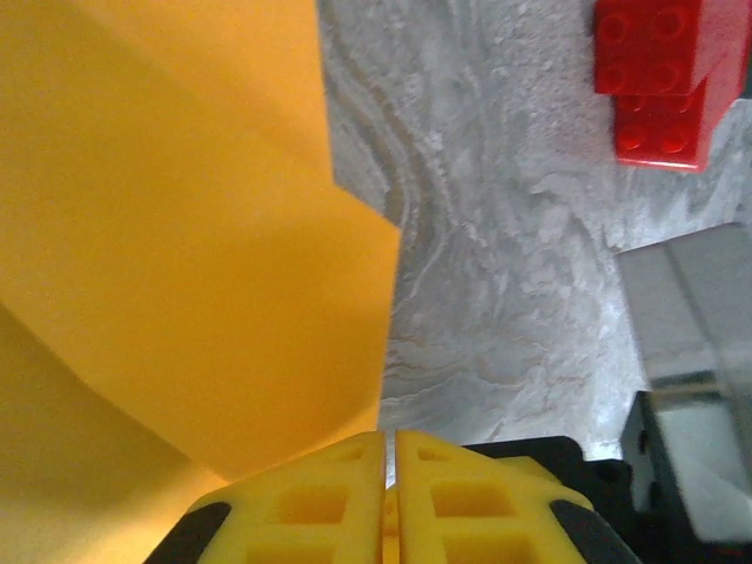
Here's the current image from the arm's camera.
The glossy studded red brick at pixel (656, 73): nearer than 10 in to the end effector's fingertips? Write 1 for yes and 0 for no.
1
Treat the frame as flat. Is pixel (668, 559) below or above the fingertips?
below
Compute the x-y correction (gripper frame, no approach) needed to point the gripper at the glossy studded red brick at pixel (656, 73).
3.5 in right; 2.7 in up
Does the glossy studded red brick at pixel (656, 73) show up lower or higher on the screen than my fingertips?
higher
